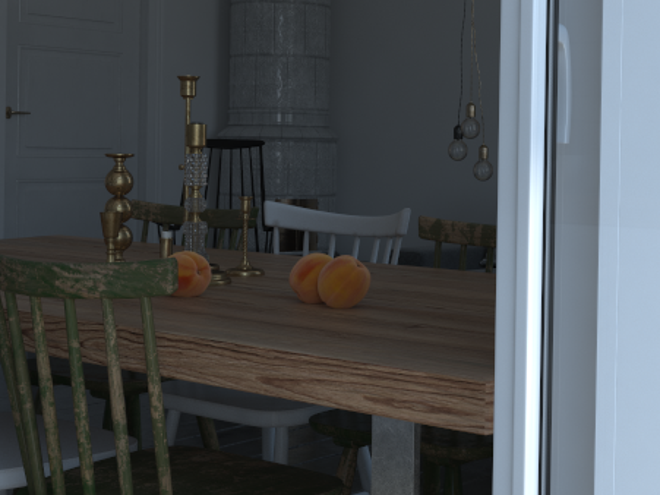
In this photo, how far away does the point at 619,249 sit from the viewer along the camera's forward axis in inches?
637

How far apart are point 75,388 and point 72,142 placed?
5.62m

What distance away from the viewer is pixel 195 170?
98.2 inches

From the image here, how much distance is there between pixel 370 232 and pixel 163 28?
4.85 m

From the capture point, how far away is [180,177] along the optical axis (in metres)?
7.83

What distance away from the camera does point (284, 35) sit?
7.57 m

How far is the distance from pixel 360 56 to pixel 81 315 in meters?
6.04

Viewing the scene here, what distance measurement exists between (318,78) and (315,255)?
5596mm

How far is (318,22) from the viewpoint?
7.67 meters

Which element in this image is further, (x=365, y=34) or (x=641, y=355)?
(x=641, y=355)

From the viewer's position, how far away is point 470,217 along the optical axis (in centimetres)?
736

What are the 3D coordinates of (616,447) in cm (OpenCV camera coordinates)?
(355, 247, 1586)

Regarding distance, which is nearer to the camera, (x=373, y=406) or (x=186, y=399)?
(x=373, y=406)

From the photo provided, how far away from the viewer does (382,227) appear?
9.89 ft

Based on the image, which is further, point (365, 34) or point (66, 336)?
point (365, 34)

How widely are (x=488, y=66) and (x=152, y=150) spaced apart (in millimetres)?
2010

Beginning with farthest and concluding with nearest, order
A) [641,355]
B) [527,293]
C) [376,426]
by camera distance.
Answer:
[641,355]
[376,426]
[527,293]

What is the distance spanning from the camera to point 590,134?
16.2m

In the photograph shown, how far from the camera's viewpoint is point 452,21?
7374mm

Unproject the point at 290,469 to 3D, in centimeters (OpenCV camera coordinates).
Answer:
(-6, 37, 218)

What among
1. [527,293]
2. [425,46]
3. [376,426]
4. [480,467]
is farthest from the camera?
[425,46]

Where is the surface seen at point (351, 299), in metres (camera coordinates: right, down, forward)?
(0.04, 0.08, 2.12)

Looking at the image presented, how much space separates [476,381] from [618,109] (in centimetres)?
1528
